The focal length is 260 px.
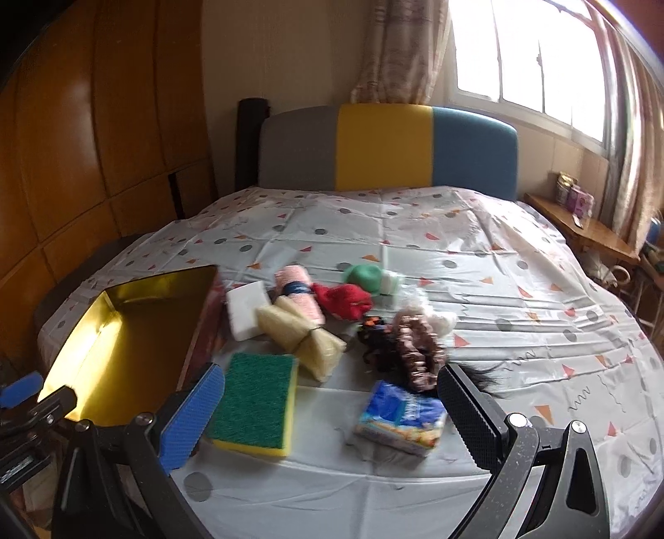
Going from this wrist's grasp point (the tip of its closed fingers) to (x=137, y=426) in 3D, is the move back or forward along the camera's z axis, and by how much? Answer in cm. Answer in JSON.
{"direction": "back", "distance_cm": 7.4}

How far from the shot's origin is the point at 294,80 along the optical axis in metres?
0.975

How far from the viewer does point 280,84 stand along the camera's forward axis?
1.002 metres

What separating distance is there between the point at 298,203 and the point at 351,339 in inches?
19.86

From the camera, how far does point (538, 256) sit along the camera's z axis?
41.2cm

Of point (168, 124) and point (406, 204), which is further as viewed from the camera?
point (168, 124)

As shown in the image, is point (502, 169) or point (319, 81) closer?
point (502, 169)

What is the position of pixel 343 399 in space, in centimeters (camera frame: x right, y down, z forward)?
(1.3, 11.1, 24.2)

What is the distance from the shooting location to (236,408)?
201 mm

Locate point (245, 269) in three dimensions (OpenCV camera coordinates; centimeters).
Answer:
(-15.3, -3.6, 44.5)

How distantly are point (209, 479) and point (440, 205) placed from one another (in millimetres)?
787

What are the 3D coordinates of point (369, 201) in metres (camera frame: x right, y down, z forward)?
(0.132, -0.293, 0.807)

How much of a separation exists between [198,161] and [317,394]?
4.985 feet

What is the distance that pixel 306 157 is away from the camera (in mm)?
964

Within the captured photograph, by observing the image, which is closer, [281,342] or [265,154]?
[281,342]

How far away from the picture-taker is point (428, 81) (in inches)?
29.09

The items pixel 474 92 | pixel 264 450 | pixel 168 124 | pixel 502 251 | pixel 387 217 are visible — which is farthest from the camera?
pixel 168 124

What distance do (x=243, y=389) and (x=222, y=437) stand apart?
5.3cm

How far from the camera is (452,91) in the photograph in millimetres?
844

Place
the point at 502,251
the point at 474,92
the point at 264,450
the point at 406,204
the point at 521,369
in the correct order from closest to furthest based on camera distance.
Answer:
the point at 264,450
the point at 521,369
the point at 502,251
the point at 406,204
the point at 474,92

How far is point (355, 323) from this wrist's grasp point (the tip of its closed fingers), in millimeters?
206

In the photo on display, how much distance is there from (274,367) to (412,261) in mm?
330

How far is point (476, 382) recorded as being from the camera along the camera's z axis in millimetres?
221

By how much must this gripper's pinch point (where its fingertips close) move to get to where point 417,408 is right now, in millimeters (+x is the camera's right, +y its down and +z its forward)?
(78, 70, 74)

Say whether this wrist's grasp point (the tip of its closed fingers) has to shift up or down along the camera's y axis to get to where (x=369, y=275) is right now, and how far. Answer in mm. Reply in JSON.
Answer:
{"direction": "up", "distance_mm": 56}

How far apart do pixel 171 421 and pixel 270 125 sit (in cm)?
122.9

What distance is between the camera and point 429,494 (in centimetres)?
15.1
